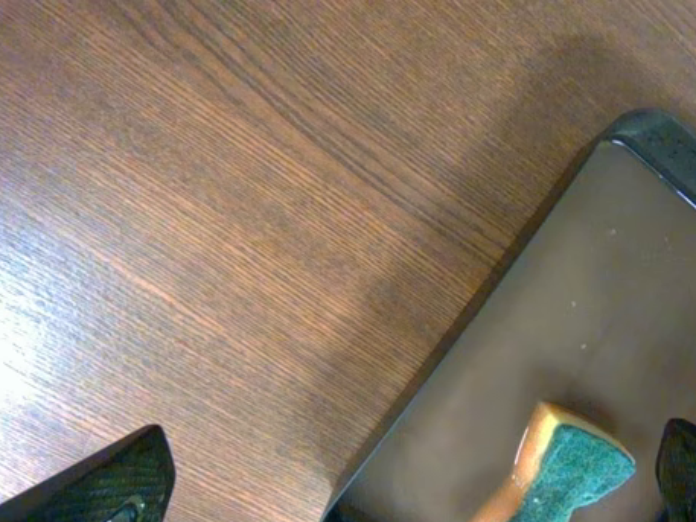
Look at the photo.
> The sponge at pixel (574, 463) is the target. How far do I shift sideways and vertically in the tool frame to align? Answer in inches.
right: 3.2 in, then down: 4.9 in
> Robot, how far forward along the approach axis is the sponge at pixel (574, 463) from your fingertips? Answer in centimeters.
11.3 cm
